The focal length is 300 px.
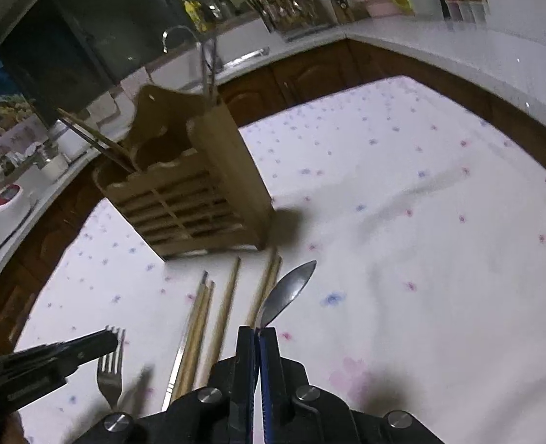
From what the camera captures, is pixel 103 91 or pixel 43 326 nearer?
pixel 43 326

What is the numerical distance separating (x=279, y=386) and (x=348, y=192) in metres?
0.247

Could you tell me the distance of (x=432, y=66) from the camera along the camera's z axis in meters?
0.472

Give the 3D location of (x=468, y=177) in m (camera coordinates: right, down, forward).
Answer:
(0.188, -0.048, 0.243)

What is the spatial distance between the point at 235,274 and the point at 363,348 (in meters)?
0.142

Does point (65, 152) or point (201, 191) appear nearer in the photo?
point (201, 191)

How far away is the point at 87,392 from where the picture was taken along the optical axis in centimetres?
22.5

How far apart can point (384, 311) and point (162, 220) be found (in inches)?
8.94

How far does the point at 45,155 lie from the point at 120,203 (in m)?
1.600

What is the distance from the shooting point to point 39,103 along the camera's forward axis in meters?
1.730

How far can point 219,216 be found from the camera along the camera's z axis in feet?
0.903

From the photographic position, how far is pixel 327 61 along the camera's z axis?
1.134 meters

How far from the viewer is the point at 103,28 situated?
1.528 metres

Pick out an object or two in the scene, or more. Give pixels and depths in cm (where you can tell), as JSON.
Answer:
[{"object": "steel spoon", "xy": [288, 288]}, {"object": "white countertop", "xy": [464, 52], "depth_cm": 39.4}, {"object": "curved tap", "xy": [164, 37]}, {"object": "white tablecloth", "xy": [417, 224], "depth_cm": 23.1}, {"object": "steel fork", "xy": [111, 369], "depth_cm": 22.8}, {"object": "dark window", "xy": [84, 5]}]

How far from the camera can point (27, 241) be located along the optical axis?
0.924m

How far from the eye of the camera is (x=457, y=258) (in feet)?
0.627

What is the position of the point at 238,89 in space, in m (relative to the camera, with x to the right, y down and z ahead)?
(-0.139, -0.580, 1.217)

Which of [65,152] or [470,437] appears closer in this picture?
[470,437]
